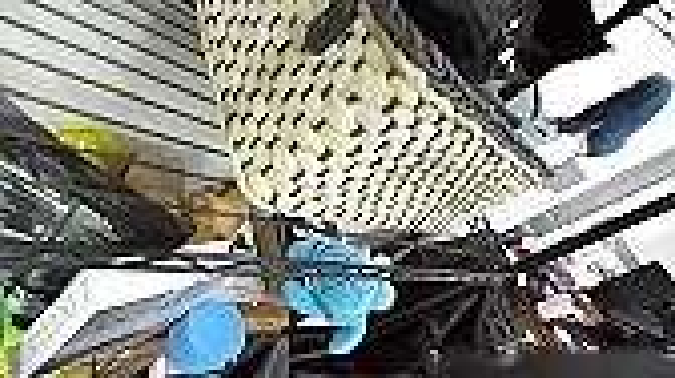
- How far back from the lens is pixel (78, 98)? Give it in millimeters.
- It's 501 mm away.
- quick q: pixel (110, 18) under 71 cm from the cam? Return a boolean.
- true
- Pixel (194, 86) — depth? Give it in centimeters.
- Roughly 54.6 cm.
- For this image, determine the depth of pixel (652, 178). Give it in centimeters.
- Somewhere near 167.3 cm.
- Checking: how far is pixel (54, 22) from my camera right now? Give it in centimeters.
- 41.5 cm, roughly.
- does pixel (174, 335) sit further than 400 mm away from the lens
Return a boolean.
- true
